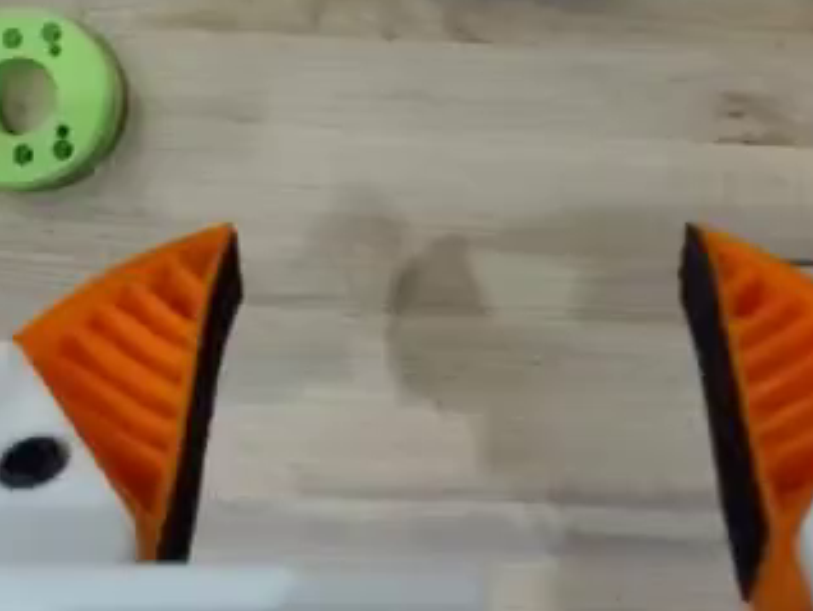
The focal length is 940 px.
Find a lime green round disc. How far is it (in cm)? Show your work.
Location: (29, 159)
Edges: (26, 8), (26, 187)
Apparent size = 187 - 8 = 179 px
Actual size ~ 8.7 cm
Depth = focal length * actual size / apparent size = 940 * 8.7 / 179 = 45.7 cm
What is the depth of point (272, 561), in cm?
45.8
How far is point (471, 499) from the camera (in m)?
0.46
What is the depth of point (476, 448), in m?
0.46
